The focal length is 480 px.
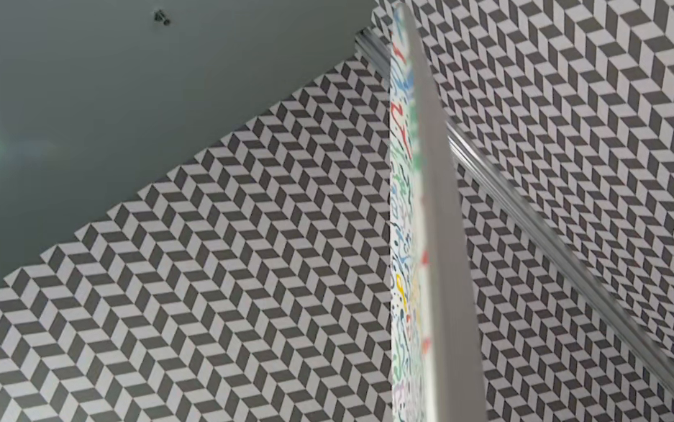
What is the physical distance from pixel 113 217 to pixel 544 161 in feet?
2.27

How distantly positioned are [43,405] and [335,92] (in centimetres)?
64.8

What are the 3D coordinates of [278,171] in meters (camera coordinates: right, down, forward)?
(-0.091, -0.061, 0.899)

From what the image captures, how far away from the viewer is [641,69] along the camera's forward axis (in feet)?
1.70

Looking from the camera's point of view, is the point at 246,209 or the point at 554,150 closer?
the point at 554,150

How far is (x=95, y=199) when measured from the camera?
81.0 cm

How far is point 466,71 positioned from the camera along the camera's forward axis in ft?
2.57

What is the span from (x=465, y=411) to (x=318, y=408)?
73.9 centimetres

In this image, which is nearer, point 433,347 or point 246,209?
point 433,347

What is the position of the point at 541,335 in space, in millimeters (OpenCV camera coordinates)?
(371, 210, 805)

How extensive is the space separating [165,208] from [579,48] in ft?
2.20

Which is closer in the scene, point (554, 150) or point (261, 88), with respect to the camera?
point (554, 150)

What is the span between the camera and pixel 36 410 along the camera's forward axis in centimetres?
74.7

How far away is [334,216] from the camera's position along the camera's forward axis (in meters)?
0.88

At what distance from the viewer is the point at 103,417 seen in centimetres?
74.6

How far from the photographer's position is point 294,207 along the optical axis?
87.7 cm

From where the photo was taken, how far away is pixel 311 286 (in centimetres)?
82.9

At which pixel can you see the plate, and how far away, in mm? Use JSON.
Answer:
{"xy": [439, 325], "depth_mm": 72}
